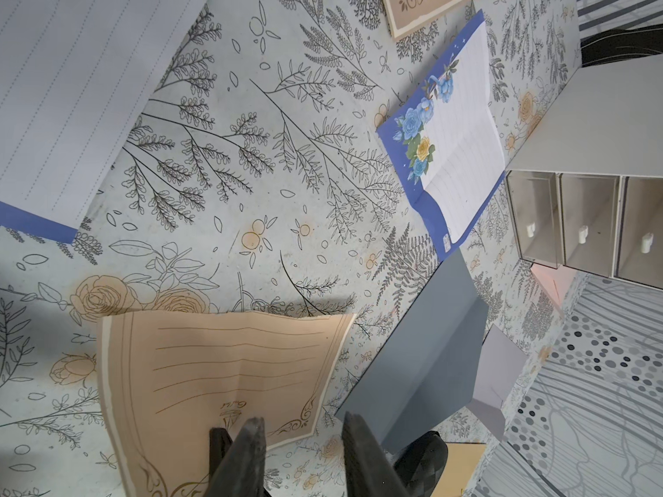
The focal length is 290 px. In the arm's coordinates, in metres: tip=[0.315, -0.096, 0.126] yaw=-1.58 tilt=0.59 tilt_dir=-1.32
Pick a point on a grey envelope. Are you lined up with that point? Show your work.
Grey envelope: pixel (415, 385)
Going straight down, the gripper lands at: (201, 294)
Error right in the picture ≈ 0.241 m
Error up in the picture ≈ -0.172 m
Picture right, in the arm's axes = (cos(yaw), sin(yaw)) = (cos(-1.58), sin(-1.58)) = (-0.009, -1.000)
Picture up, in the arm's axes = (-sin(yaw), cos(yaw)) = (1.000, -0.009)
Move = error right * picture right + error up * picture up = 0.241 * (-0.009, -1.000) + (-0.172) * (1.000, -0.009) = (-0.174, -0.239) m
New position = tip + move = (0.315, -0.096) + (-0.174, -0.239) = (0.141, -0.335) m
Distance to move = sqrt((-0.174)^2 + (-0.239)^2) = 0.296 m
Lined up (within 0.02 m)? 0.296 >= 0.02, so no
